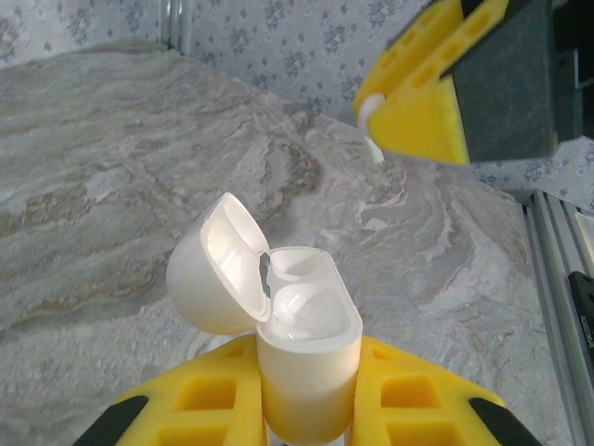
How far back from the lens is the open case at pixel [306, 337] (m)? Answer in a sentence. Along the camera's viewing axis, the open case at pixel [306, 337] is 0.068 meters out.
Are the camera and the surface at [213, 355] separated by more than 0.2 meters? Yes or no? No.
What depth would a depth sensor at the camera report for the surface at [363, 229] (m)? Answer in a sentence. The distance between the lens and the surface at [363, 229] is 0.418 meters.
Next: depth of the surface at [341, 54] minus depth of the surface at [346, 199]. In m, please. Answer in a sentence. How much farther the surface at [341, 54] is than the surface at [346, 199] from the camera: 0.177 meters.
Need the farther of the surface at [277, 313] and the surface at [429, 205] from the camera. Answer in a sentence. Of the two, the surface at [277, 313] and the surface at [429, 205], the farther is the surface at [429, 205].
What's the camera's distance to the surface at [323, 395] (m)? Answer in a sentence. In camera coordinates, the surface at [323, 395] has a depth of 0.066 meters.
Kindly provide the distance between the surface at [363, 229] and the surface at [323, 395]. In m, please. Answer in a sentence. distance from the surface at [363, 229] to the surface at [323, 395] is roughly 0.359 meters
